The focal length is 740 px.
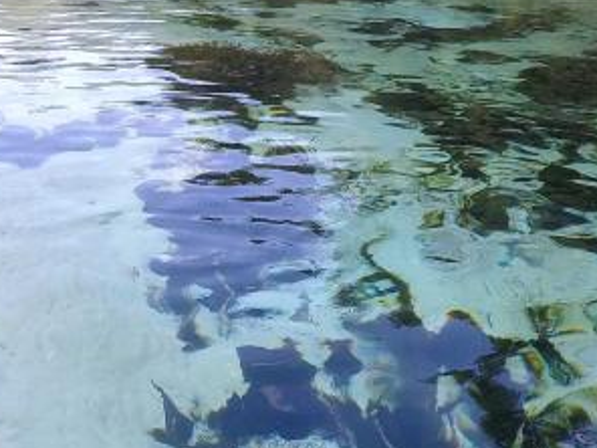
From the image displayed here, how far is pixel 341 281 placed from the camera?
2685 millimetres

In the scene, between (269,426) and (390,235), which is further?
(390,235)

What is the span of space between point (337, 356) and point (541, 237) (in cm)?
128

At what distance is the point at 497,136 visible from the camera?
455 cm

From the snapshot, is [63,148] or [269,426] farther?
[63,148]

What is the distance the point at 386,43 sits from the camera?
738cm

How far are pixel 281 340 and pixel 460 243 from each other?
1.05 metres

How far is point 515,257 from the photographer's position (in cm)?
298

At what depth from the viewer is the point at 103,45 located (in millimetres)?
6481

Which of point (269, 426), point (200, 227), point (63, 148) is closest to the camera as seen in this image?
point (269, 426)

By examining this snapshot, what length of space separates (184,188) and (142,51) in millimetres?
3412

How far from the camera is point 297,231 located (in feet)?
9.95

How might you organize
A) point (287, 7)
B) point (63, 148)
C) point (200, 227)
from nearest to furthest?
1. point (200, 227)
2. point (63, 148)
3. point (287, 7)

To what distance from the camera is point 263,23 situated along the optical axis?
8274 mm

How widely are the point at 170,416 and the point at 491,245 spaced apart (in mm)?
1600

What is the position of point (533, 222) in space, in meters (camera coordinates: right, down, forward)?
(0.94, -0.01, 3.32)

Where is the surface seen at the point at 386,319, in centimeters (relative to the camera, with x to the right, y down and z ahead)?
(26, 30, 248)

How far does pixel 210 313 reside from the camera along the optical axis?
2401 millimetres

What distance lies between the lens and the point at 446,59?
6.76 meters

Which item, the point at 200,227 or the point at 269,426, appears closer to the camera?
the point at 269,426

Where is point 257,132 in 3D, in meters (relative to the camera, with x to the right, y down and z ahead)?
(-0.26, -0.53, 4.29)

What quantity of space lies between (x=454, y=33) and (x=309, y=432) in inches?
272

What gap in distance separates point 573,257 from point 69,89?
331 cm
